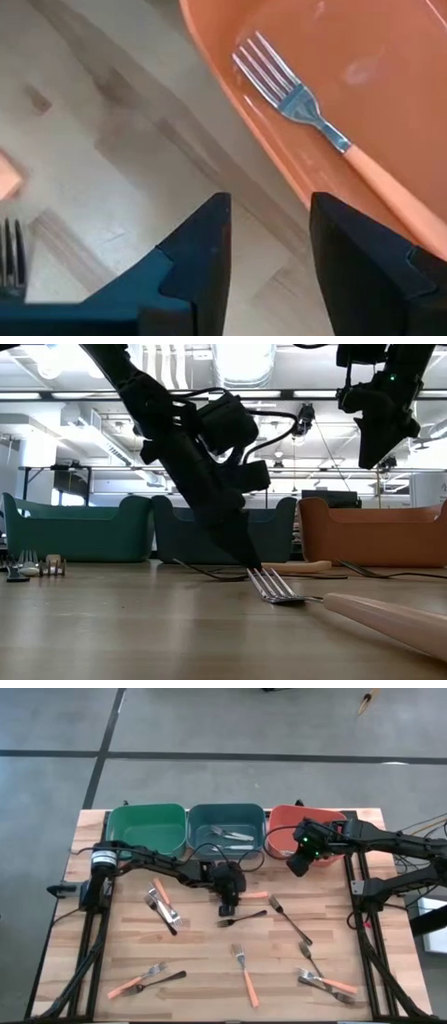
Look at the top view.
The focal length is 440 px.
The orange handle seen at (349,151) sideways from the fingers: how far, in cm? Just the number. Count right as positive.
5.7
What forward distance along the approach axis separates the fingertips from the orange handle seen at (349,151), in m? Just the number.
0.156
